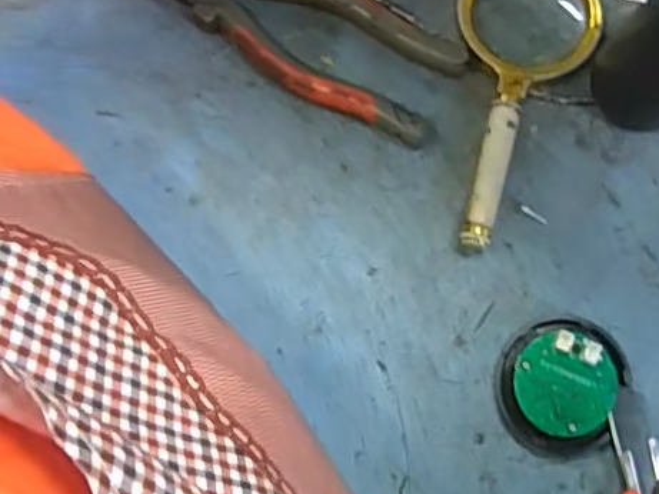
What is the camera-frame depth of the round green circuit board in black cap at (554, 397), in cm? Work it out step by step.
Opposite edges: (563, 318), (563, 459)
Real size across the view ≈ 6.2 cm
Size in the image = 459 - 318 = 141 px
Focal length ≈ 820 px
Depth = focal length × real size / size in the image = 820 × 6.2 / 141 = 36.1 cm
